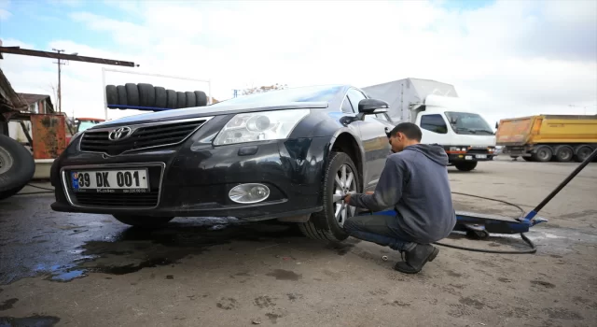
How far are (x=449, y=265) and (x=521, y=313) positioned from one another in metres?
0.67

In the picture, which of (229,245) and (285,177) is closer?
(285,177)

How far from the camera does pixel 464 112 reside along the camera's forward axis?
1075 centimetres

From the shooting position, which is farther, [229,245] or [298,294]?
[229,245]

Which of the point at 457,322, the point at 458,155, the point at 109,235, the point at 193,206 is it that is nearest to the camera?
the point at 457,322

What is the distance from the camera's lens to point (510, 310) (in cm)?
173

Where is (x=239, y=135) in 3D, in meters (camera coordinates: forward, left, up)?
(2.04, 0.34, 0.16)

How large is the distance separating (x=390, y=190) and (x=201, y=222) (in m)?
2.11

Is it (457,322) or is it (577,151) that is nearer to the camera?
(457,322)

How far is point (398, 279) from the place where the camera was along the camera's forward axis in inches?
83.2

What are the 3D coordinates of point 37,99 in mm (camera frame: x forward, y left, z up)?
(16547, 12264, 3006)

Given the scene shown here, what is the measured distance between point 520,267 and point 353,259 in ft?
3.60

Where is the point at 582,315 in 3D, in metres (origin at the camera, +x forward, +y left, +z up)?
(1.69, -1.36, -0.73)

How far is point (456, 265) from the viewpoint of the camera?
2.37 metres

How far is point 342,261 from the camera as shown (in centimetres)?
239

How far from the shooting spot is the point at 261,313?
5.46 feet

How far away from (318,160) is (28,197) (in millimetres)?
5259

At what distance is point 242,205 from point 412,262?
112cm

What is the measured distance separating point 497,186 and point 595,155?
4.31 meters

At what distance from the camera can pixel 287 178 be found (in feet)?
6.70

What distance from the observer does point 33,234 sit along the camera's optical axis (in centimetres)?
309

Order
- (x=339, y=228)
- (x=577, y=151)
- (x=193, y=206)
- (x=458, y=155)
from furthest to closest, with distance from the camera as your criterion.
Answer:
(x=577, y=151), (x=458, y=155), (x=339, y=228), (x=193, y=206)

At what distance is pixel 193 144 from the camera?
200cm
